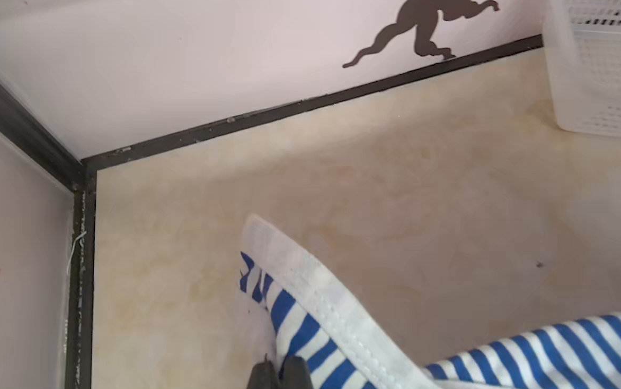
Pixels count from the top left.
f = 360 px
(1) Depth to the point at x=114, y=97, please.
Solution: It's about 48 cm away.
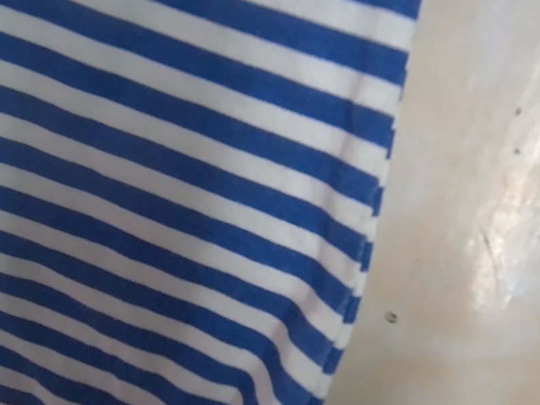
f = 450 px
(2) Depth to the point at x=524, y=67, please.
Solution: It's about 8 cm away.
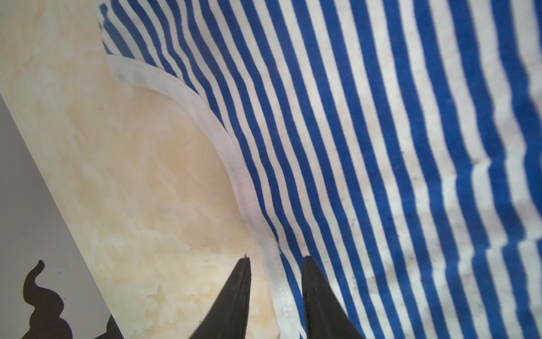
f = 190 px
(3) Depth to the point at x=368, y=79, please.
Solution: It's about 8 cm away.
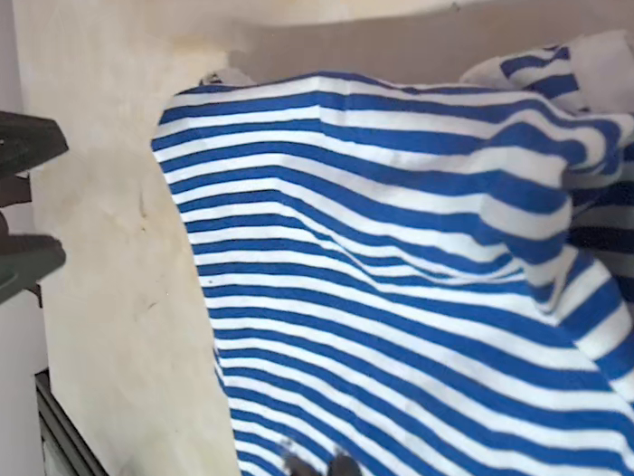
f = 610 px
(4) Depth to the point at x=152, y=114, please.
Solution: It's about 37 cm away.
